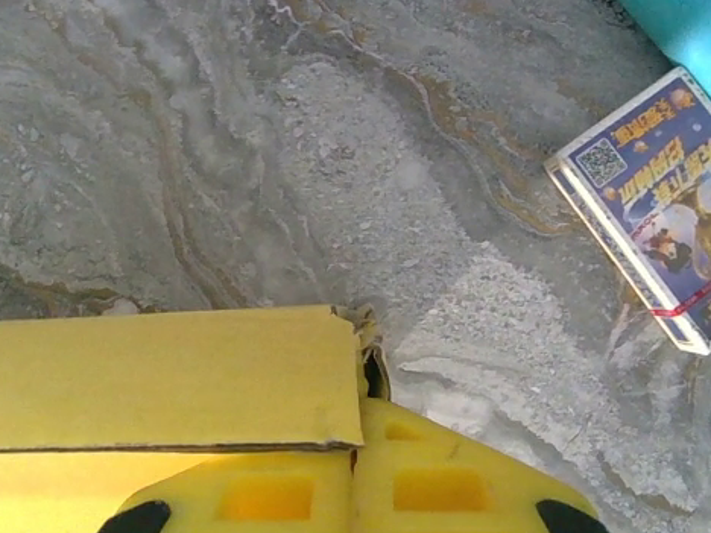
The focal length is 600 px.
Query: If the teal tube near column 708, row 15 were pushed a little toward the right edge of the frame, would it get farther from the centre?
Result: yes
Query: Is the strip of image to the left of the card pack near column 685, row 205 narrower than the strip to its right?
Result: no
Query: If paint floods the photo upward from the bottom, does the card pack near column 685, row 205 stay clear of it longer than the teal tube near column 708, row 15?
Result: no
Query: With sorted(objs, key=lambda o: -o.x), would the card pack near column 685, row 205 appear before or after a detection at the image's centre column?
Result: before
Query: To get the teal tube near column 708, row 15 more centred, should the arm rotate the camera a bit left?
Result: no
